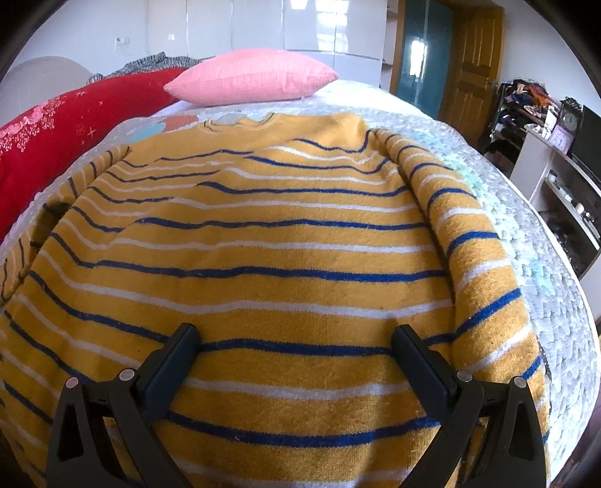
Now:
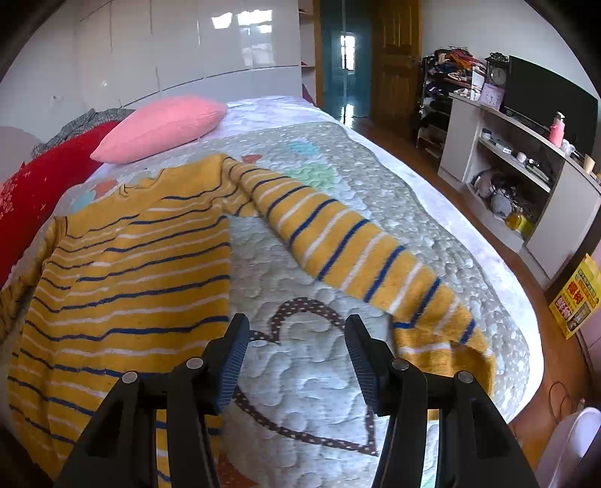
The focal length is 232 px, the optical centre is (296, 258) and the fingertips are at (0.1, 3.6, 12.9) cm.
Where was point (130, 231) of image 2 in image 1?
[245, 167]
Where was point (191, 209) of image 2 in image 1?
[345, 163]
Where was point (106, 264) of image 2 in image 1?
[201, 206]
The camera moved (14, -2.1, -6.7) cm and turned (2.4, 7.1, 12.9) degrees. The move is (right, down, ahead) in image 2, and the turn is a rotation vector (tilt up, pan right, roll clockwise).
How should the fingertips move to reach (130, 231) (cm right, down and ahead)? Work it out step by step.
Same point in image 1: (245, 167)
Lens distortion: too large to triangulate
Depth ≈ 24.9 cm
Right of the camera ≈ -22.2 cm
Down from the camera ≈ -3.7 cm
Offset = (right, down, depth) − fingertips = (-22.2, -3.7, 24.9) − (0.1, 3.6, 12.9) = (-22.3, -7.3, 12.0) cm
Between the fingers? no
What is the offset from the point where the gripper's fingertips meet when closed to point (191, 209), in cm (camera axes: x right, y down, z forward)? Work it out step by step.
Same point in image 1: (345, 163)
Lens distortion: too large to triangulate
Depth ≈ 28.1 cm
Right of the camera ≈ -14.1 cm
Down from the camera ≈ -6.6 cm
Offset = (right, down, depth) − fingertips = (-14.1, -6.6, 28.1) − (0.1, 3.6, 12.9) = (-14.2, -10.2, 15.2) cm
Between the fingers? no
